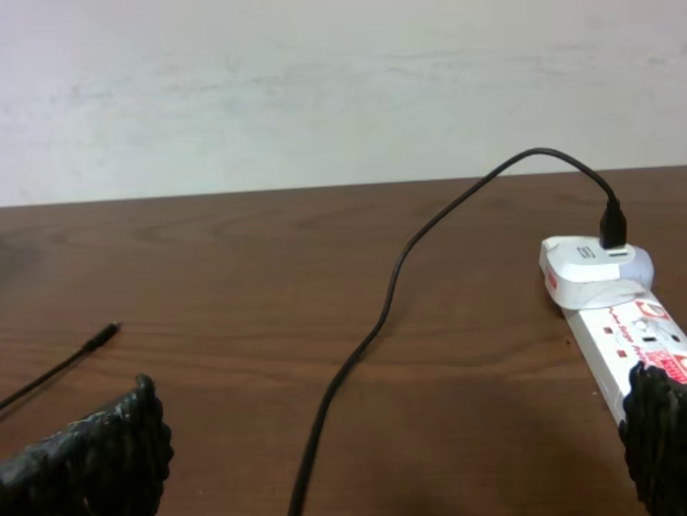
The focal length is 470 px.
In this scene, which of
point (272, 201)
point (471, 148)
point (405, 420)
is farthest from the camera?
point (272, 201)

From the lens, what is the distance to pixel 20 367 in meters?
0.389

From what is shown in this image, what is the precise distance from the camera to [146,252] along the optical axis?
0.527 m

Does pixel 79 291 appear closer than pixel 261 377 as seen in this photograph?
No

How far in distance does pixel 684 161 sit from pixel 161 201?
677 mm

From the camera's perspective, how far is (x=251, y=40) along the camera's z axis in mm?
536

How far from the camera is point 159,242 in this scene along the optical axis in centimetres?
54.3

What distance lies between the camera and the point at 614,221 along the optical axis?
310 mm

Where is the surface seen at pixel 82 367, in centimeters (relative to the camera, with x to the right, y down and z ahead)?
(-20.1, 8.5, 37.8)

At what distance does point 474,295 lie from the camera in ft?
1.261

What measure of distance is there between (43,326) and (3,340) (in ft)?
0.098

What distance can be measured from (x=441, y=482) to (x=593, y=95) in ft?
1.541

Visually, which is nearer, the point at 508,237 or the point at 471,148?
the point at 508,237

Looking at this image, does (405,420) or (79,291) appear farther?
(79,291)

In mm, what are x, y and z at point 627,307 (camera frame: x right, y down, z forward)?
(199, 35, 307)

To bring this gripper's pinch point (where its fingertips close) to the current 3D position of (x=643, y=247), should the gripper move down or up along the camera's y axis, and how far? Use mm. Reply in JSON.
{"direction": "up", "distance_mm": 44}

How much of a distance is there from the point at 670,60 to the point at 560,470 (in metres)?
0.479

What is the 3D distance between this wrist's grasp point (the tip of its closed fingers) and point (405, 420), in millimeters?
209

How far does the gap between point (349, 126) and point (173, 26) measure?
0.226 metres

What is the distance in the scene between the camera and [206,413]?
319 millimetres

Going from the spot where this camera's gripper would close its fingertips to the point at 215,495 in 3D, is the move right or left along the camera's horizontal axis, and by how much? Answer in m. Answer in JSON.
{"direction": "left", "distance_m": 0.080}

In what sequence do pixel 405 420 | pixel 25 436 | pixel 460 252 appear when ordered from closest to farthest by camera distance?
pixel 405 420, pixel 25 436, pixel 460 252

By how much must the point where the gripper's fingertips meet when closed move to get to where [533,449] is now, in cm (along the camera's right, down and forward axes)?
(10.1, 7.6, 16.5)

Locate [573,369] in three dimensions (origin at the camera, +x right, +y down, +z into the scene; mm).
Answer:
(157, 76, 303)

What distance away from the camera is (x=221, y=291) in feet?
1.451

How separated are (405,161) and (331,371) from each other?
13.09 inches

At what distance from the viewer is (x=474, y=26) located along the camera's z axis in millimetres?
494
